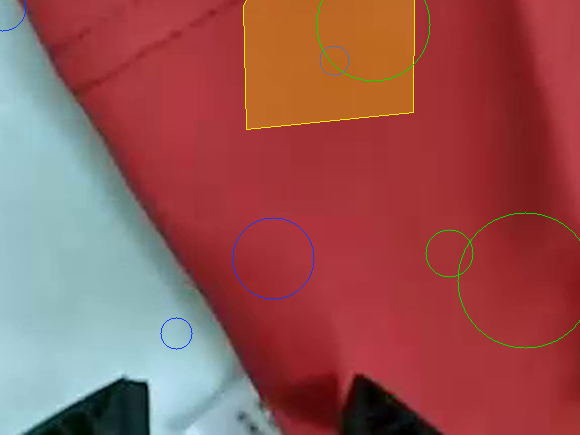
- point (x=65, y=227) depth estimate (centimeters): 13
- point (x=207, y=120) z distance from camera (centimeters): 13
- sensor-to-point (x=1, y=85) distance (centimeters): 13
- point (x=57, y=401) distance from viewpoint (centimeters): 14
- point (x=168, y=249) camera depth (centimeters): 13
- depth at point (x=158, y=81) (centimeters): 12
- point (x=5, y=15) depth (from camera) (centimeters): 12
